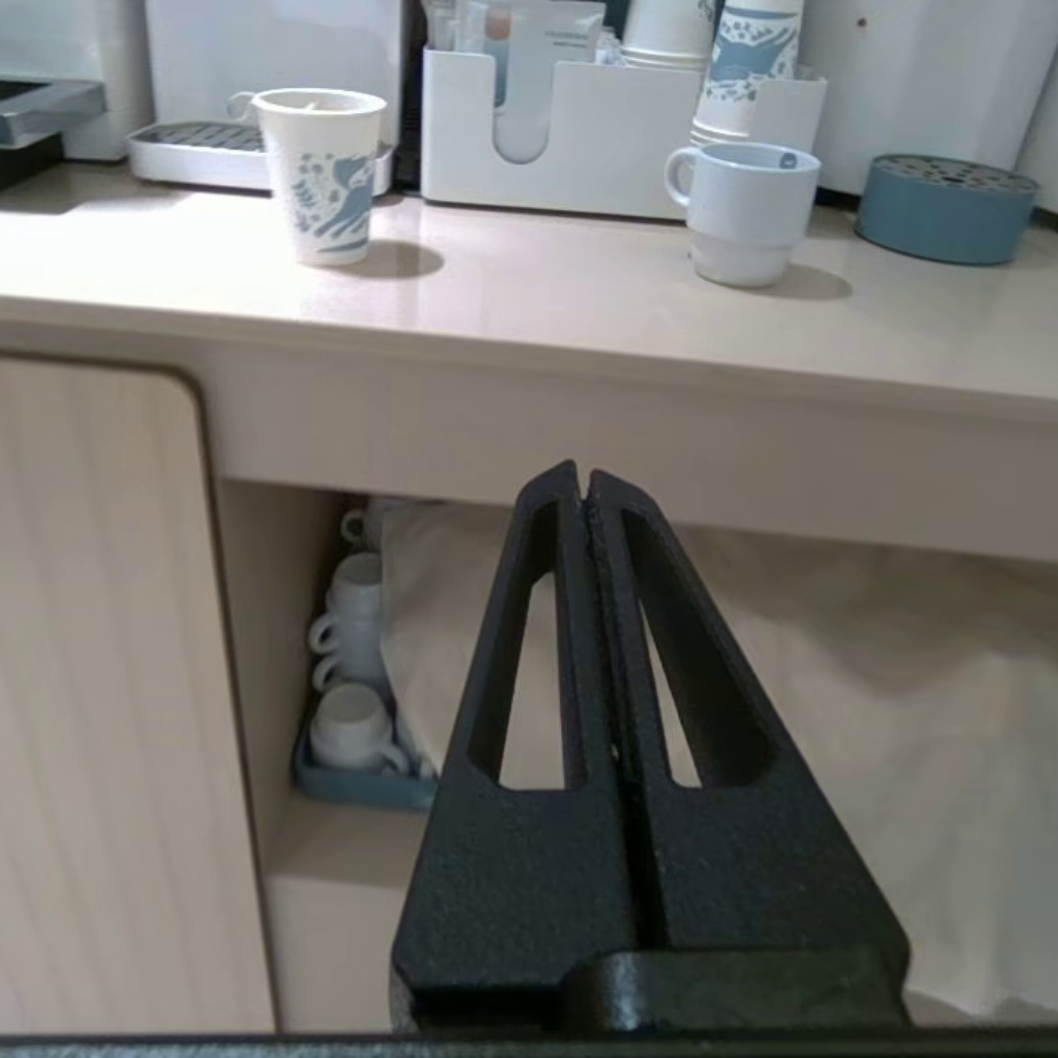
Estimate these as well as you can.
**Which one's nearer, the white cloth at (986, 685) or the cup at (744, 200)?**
cup

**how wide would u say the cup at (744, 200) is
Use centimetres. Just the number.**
7.4

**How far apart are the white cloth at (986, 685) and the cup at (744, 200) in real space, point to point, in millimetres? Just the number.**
437

